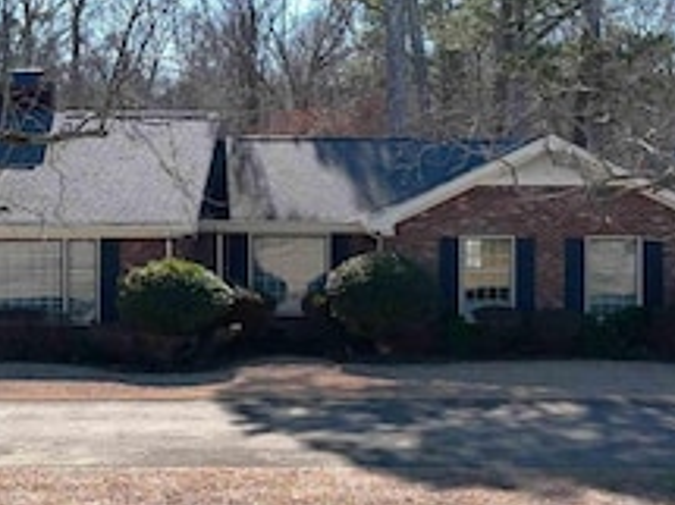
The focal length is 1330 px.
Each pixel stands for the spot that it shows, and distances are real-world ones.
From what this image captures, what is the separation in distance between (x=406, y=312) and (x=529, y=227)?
3.16 m

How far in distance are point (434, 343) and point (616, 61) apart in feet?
21.4

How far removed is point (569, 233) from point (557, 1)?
836 cm

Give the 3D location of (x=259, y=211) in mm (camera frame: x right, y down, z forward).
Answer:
(-1319, -687, 22180)

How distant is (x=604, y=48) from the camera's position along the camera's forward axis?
2533 centimetres

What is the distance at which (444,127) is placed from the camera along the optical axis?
16427 mm

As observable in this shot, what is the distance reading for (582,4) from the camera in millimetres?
28289

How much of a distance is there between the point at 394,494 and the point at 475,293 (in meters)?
11.8

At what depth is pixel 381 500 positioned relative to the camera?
10.2m

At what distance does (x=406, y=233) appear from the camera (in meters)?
21.6

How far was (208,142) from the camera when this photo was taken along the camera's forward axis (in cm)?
2387

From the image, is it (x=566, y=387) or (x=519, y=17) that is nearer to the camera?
(x=566, y=387)

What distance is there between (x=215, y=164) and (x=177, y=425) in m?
11.0

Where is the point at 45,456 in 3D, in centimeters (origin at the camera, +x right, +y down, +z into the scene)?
(-268, 187, 1219)

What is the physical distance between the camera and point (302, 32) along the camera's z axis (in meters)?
42.4

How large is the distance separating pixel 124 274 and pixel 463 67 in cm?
1325

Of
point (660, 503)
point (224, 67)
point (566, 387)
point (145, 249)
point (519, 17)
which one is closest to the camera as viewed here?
point (660, 503)

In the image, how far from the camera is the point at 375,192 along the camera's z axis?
75.7ft

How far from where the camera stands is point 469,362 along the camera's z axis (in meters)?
20.3

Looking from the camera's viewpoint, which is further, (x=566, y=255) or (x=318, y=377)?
(x=566, y=255)

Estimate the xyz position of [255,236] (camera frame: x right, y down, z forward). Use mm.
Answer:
(-1392, -272, 22529)

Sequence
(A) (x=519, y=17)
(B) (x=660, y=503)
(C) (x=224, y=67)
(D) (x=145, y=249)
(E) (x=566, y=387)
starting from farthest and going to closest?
(C) (x=224, y=67), (A) (x=519, y=17), (D) (x=145, y=249), (E) (x=566, y=387), (B) (x=660, y=503)

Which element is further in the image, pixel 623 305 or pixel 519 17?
pixel 519 17
